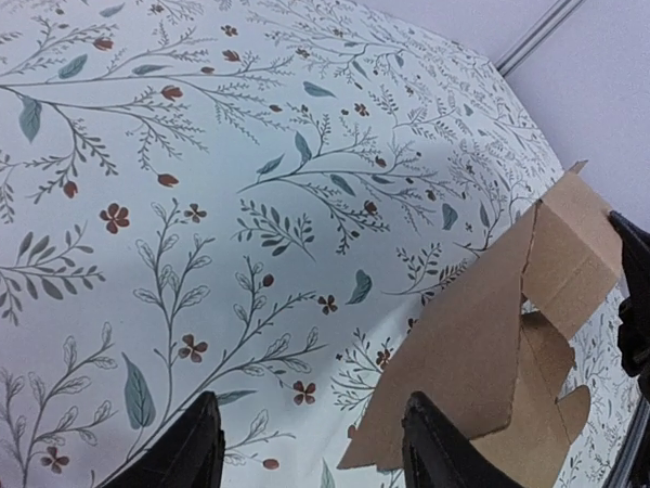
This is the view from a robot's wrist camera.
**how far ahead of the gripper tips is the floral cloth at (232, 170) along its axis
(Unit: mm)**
158 mm

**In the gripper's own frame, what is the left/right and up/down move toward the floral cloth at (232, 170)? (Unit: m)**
Left: 0.051 m, then up: 0.020 m

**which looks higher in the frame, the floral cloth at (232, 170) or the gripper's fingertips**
The floral cloth at (232, 170)

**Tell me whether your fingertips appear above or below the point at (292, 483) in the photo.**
Above

